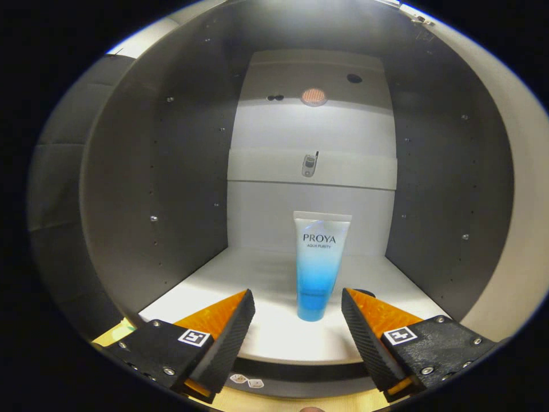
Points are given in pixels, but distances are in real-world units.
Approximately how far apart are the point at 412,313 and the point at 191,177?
1.178 feet

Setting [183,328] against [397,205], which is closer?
[183,328]

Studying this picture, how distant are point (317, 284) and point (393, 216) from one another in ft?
0.889

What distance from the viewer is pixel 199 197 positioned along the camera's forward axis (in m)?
0.282

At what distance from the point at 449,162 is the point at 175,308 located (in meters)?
0.389

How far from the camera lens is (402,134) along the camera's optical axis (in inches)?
10.76

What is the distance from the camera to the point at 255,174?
0.363 meters

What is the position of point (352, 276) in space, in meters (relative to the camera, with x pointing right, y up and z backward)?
(0.121, -0.129, -0.260)

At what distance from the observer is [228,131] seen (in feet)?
1.147

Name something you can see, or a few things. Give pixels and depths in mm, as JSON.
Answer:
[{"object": "white back panel", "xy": [310, 126], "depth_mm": 338}, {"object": "white cross shelf", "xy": [353, 171], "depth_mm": 329}, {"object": "white-to-blue cosmetic tube", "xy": [320, 263], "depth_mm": 142}]

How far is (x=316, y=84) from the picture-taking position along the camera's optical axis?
33.1 cm

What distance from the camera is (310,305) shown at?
153 millimetres

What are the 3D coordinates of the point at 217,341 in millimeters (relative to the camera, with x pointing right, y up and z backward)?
(-33, -78, -68)

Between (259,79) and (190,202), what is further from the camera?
(259,79)

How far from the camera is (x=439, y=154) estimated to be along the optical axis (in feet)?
0.563

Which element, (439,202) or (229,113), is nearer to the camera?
(439,202)

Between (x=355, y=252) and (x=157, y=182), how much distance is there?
1.215 feet

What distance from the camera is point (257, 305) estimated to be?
189 millimetres
